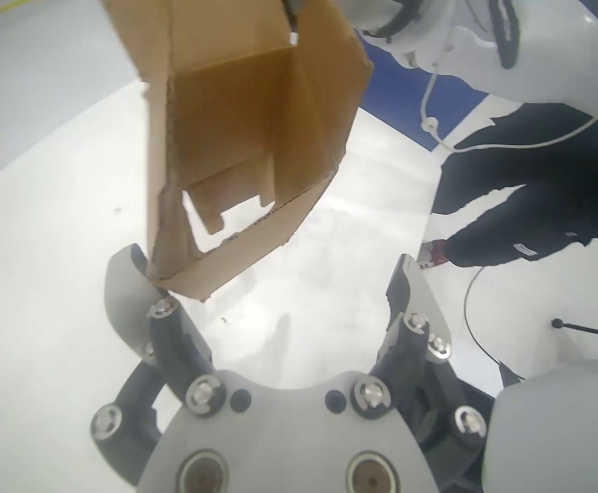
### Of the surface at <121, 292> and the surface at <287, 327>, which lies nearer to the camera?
the surface at <121, 292>

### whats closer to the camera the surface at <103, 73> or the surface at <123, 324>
the surface at <123, 324>

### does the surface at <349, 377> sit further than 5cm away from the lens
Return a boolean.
true

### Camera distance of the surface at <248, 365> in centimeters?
25.7cm

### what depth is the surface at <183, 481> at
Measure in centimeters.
4.2cm

